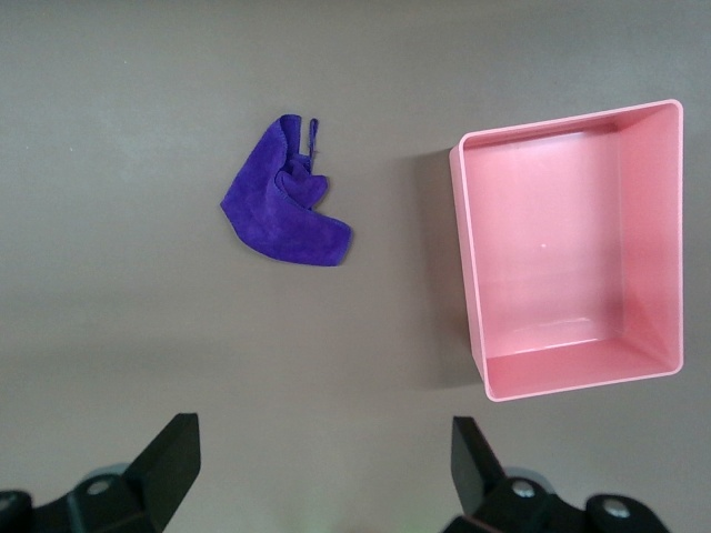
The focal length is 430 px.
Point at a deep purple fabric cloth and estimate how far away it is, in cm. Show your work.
Location: (270, 200)
Endpoints: (261, 138), (300, 263)
Size in pixels = sqrt((300 - 261)**2 + (263 - 138)**2) = 131 px
Physical size ~ 17.0 cm
Distance = focal length * physical size / size in pixels = 430 * 17.0 / 131 = 55.8 cm
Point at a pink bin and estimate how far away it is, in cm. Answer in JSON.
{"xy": [569, 202], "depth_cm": 57.2}
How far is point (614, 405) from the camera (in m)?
0.64
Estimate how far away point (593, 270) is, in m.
0.59
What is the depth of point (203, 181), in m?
0.57
